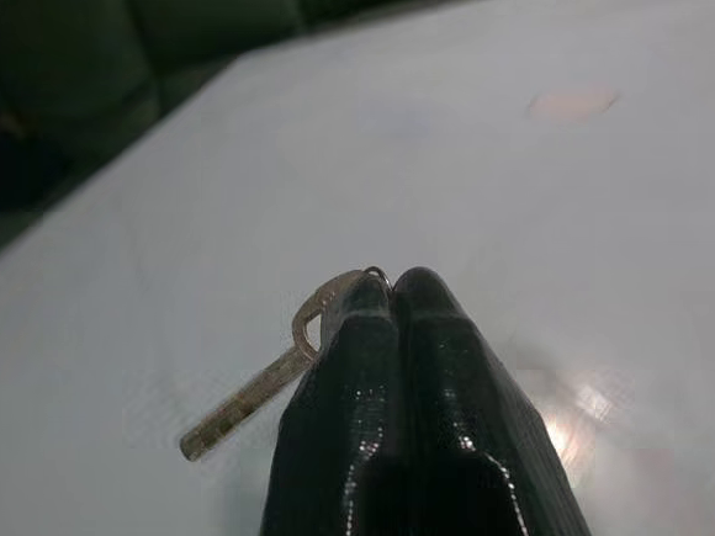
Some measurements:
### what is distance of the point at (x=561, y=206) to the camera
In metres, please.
0.227 metres

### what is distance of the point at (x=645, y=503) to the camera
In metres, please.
0.117 metres

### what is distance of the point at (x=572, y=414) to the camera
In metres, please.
0.140 metres

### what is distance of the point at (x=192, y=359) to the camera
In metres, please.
0.200 metres

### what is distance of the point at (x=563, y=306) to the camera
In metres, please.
0.175 metres

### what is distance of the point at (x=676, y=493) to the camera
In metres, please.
0.118 metres

